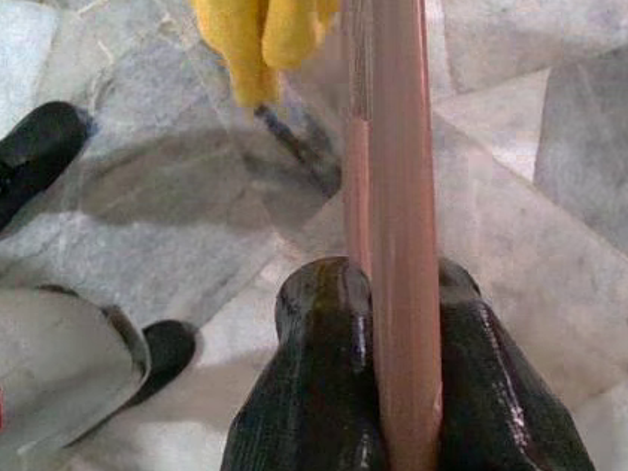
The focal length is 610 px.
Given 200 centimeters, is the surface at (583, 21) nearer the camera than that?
Yes.

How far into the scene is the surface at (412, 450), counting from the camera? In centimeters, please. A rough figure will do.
About 6 centimeters from the camera.

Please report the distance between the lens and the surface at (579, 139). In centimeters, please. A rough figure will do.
Its depth is about 83 centimeters.

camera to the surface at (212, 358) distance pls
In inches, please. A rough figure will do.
Around 29 inches.

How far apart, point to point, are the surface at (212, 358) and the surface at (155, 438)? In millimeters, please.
That's roughly 111 millimeters.

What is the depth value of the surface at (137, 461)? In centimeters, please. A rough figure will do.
That's 70 centimeters.

